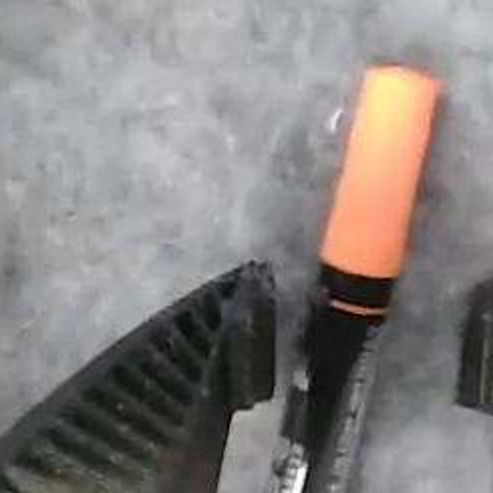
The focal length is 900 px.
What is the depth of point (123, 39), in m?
0.121
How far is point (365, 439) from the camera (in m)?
0.125
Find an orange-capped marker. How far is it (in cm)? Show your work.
Location: (375, 176)
Endpoints: (357, 273), (404, 67)
Apparent span = sqrt((404 - 357)^2 + (273 - 67)^2) = 211 px
True span: about 2.7 cm
Distance from the camera = focal length * true span / apparent span = 900 * 2.7 / 211 = 11.5 cm
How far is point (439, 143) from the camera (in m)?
0.120
